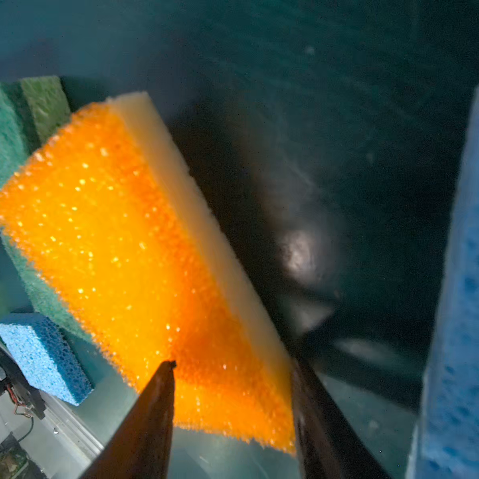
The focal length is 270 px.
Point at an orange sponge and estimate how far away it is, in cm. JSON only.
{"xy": [101, 210], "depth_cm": 7.9}
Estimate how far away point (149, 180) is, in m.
0.070
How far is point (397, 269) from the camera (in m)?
0.070
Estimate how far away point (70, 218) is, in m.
0.088
